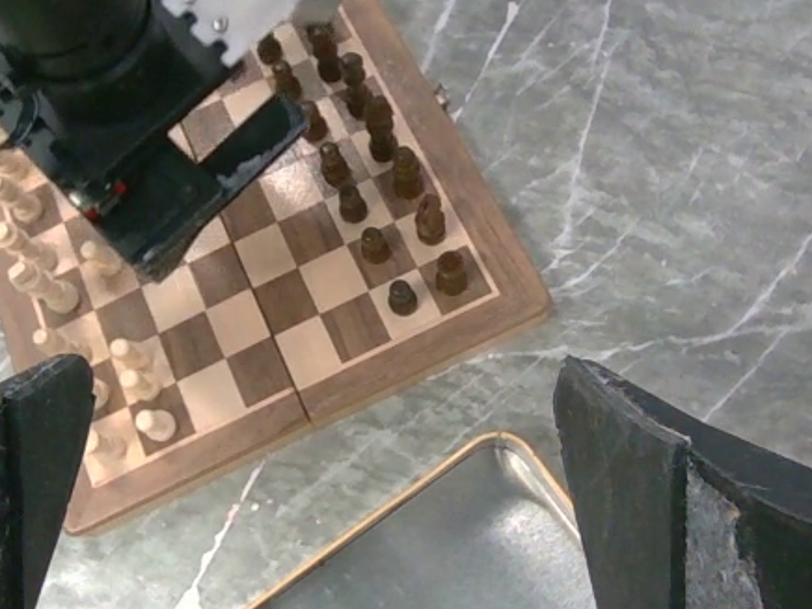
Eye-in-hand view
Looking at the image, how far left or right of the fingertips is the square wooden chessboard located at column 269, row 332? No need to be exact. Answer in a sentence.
It comes to 0.04m to the left.
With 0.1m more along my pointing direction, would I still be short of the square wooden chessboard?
yes
